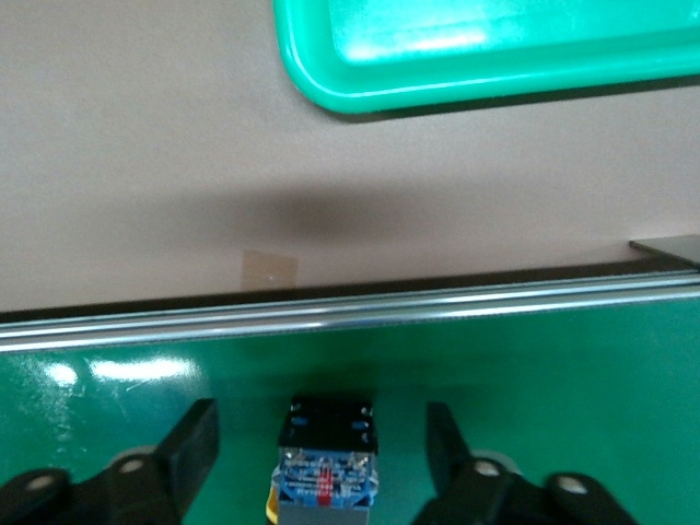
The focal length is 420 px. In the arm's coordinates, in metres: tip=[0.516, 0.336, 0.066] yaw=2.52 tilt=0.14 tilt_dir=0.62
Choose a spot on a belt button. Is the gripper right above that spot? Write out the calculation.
Belt button: pixel (326, 454)
Where the gripper would land: (325, 418)
Gap right in the picture ≈ 0.002 m
Gap up in the picture ≈ -0.007 m
Picture right, in the arm's axes = (cos(yaw), sin(yaw)) = (cos(2.52), sin(2.52)) = (-0.813, 0.582)
Picture up, in the arm's axes = (-sin(yaw), cos(yaw)) = (-0.582, -0.813)
Move = gap right × picture right + gap up × picture up = 0.002 × (-0.813, 0.582) + (-0.007) × (-0.582, -0.813) = (0.002, 0.007) m
Goal = tip + move = (0.516, 0.336) + (0.002, 0.007) = (0.518, 0.343) m
Distance to move = √(0.002² + 0.007²) = 0.007 m
Lined up (within 0.02 m)? 0.007 < 0.02, so yes
